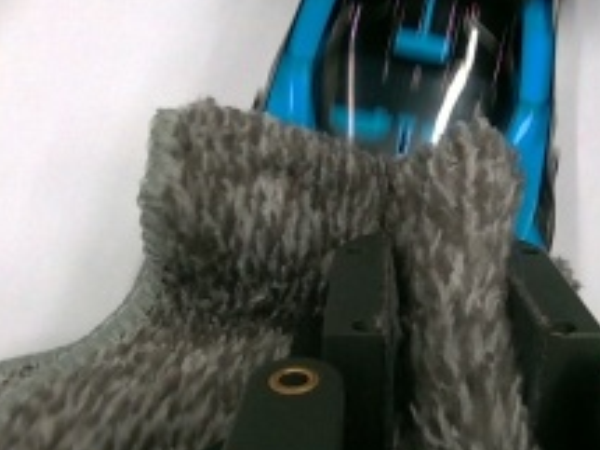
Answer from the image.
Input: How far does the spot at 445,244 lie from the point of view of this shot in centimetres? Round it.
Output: Approx. 8cm.
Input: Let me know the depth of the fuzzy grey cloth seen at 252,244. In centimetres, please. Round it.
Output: Approx. 9cm.
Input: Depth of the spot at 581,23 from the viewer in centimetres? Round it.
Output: Approx. 18cm.
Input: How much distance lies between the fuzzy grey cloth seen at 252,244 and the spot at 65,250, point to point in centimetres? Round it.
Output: Approx. 8cm.
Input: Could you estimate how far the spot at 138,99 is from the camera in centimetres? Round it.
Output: Approx. 17cm.
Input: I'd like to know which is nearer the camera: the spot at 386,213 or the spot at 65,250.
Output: The spot at 386,213.
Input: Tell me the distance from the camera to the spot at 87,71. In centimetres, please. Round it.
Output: Approx. 18cm.
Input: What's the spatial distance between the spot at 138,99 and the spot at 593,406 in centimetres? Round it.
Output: Approx. 14cm.
